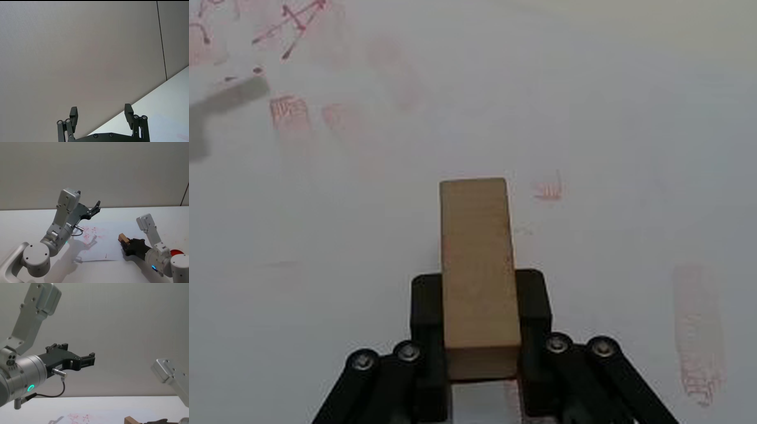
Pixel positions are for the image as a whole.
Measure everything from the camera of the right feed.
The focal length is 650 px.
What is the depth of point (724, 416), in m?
0.17
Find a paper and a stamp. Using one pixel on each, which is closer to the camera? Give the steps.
Paper: pixel (629, 114), depth ≈ 21.6 cm
Stamp: pixel (479, 265), depth ≈ 15.9 cm
Compare the depths: 15.9 < 21.6
Closer: stamp
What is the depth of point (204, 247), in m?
0.20
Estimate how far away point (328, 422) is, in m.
0.12
